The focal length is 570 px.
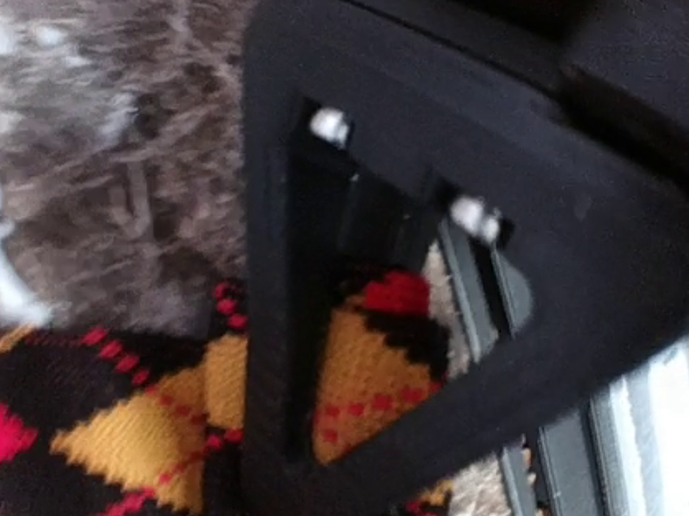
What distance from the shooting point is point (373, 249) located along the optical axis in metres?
0.086

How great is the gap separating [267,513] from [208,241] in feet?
0.167

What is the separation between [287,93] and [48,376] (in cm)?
5.6

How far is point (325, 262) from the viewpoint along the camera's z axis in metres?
0.081

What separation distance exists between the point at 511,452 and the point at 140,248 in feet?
0.359

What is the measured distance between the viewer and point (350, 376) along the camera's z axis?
0.080 meters

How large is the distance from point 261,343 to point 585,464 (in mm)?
134

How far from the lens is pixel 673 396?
0.200 m

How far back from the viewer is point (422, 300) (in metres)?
0.086

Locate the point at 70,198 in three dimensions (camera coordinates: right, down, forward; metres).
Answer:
(-0.048, -0.011, 0.092)

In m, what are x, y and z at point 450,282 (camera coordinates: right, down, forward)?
(0.027, 0.006, 0.140)

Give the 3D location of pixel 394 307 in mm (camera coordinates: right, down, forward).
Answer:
(7, 7, 83)

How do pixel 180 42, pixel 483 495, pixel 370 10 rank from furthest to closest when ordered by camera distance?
pixel 483 495
pixel 180 42
pixel 370 10

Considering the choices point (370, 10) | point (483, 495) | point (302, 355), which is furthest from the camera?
point (483, 495)

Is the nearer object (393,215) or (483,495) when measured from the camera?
(393,215)

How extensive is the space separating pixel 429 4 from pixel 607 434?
165 millimetres

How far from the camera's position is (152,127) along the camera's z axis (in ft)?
0.336

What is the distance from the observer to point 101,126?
0.097m

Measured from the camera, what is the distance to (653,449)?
0.185 m

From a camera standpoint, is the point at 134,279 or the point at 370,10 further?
the point at 134,279

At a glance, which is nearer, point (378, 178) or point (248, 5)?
point (378, 178)

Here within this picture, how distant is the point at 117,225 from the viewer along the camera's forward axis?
9.6 centimetres

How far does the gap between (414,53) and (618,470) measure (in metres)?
0.176
